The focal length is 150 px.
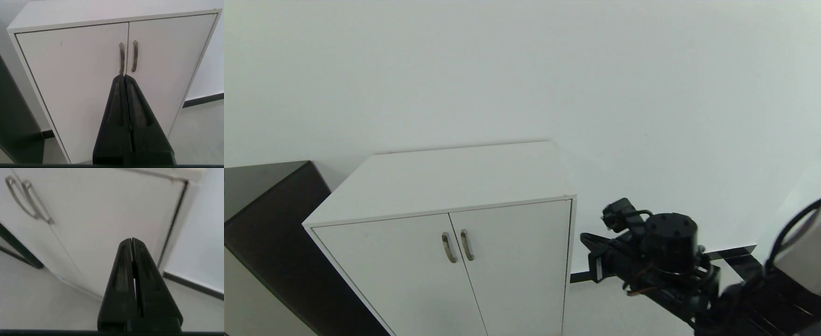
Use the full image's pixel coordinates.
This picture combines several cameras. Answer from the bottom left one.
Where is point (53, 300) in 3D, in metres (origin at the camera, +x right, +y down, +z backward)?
(-0.345, 0.289, -0.933)

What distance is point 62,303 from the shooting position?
91.5cm

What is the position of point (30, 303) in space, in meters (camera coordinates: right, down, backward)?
(-0.488, 0.307, -0.946)

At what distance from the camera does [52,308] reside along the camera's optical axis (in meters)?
0.91

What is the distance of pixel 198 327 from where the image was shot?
792 mm

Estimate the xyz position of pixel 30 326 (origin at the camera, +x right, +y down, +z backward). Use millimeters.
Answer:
(-454, 414, -874)

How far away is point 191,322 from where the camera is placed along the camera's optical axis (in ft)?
2.64

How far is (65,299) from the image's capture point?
0.92m

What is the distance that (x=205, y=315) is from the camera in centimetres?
80.7

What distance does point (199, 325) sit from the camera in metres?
0.79

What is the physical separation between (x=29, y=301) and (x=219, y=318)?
1095 mm

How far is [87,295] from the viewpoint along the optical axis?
0.91m

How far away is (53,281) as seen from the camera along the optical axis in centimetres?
99.1
